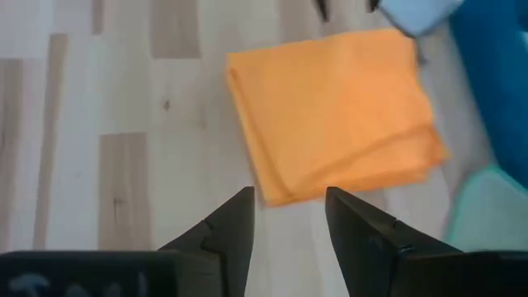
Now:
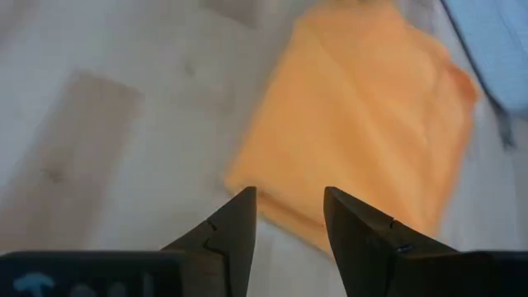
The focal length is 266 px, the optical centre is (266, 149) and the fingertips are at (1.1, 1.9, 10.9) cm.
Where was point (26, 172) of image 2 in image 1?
[102, 204]
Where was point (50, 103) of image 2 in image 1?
[96, 161]
